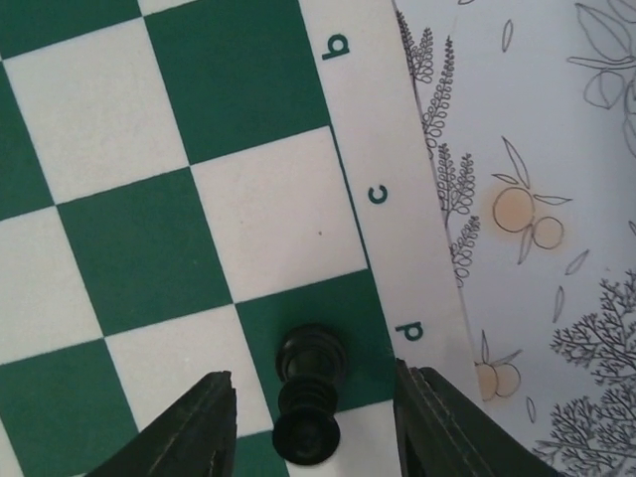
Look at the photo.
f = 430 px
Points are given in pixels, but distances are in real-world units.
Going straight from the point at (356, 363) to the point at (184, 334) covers 4.7cm.
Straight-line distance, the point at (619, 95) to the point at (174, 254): 11.8cm.
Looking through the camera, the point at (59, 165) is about 10.8cm away.
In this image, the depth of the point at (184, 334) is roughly 11.4cm.
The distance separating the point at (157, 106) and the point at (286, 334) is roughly 6.6cm.
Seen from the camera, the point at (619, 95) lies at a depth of 10.5cm.
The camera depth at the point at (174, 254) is 11.1cm.
